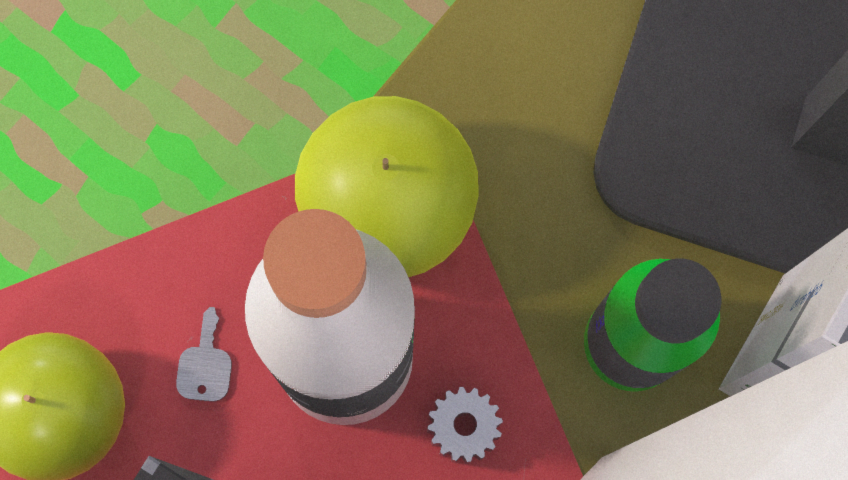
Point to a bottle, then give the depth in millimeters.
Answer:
[332,317], 465 millimeters

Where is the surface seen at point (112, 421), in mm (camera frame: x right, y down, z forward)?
(-129, 75, 626)

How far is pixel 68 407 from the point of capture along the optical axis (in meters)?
0.610

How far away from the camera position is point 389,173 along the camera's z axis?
613 millimetres

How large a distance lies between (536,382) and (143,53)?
2.570ft

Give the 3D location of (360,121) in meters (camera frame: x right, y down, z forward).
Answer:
(-0.026, -0.049, 0.624)

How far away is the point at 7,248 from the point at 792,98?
0.827 metres

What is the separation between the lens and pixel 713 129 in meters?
0.685

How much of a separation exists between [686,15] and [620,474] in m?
0.274

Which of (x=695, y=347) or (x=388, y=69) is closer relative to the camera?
(x=695, y=347)

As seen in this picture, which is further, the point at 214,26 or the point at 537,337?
the point at 214,26

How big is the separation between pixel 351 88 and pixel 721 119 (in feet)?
2.294

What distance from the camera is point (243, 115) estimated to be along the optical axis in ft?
4.412

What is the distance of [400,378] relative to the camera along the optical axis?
60.3 centimetres

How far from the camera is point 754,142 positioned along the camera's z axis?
2.244 feet

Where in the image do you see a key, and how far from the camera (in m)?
(205, 365), 0.666 m

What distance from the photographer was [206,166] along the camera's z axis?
4.380 feet

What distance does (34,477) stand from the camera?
2.042ft
